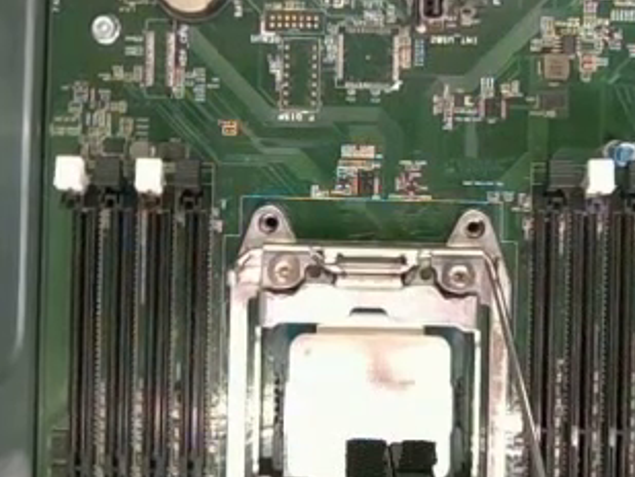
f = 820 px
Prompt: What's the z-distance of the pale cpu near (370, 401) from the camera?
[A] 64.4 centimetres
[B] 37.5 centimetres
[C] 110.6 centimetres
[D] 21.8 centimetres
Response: D

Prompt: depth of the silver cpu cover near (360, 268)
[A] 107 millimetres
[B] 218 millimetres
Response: B

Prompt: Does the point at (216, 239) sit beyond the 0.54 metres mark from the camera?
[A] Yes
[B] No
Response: B

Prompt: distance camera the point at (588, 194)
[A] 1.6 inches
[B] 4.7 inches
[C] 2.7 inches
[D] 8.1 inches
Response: D

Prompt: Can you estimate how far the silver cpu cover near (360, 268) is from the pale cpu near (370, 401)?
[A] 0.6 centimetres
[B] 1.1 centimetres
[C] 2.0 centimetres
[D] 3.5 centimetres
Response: D

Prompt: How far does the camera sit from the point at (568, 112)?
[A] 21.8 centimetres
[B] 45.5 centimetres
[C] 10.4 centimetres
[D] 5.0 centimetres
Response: A

